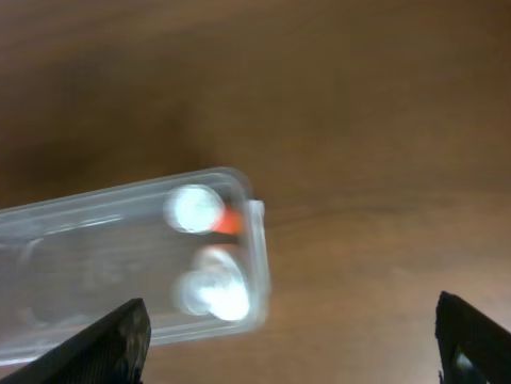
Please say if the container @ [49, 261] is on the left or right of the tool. left
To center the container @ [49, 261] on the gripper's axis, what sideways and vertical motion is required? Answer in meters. left by 0.274, down by 0.174
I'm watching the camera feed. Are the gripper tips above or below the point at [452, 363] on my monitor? above
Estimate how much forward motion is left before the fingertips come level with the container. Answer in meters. 0.261
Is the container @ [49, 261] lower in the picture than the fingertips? no
